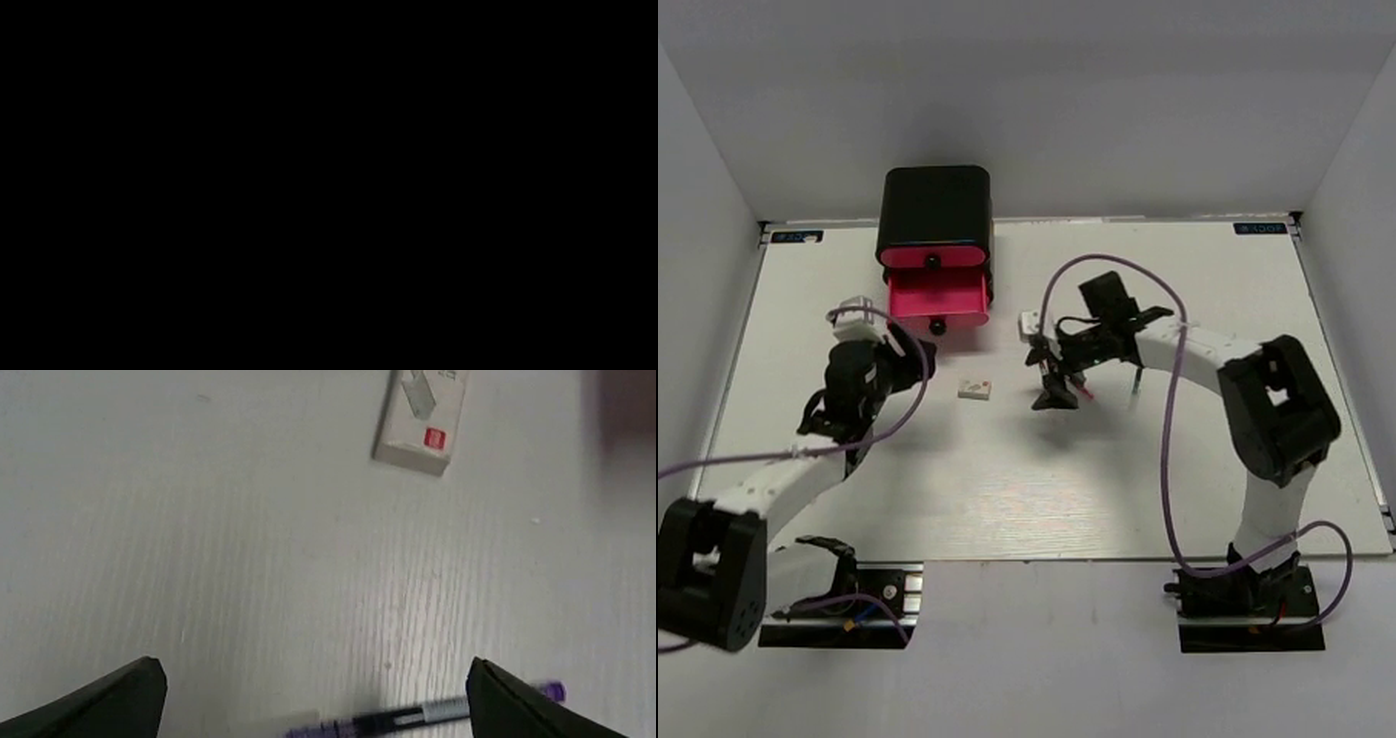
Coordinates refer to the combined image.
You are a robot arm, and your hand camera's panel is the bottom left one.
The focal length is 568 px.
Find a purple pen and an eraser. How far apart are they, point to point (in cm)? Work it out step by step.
Purple pen: at (418, 718), depth ≈ 22.3 cm
Eraser: at (425, 405), depth ≈ 23.2 cm
Gap in the image plane ≈ 12.7 cm
Depth gap = 23.2 - 22.3 = 0.9 cm
Total distance = sqrt(gap in the image plane^2 + depth gap^2) = sqrt(12.7^2 + 0.9^2) = 12.7 cm
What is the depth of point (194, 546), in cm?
23.2
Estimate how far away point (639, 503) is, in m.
0.247
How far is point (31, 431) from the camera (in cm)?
23.6
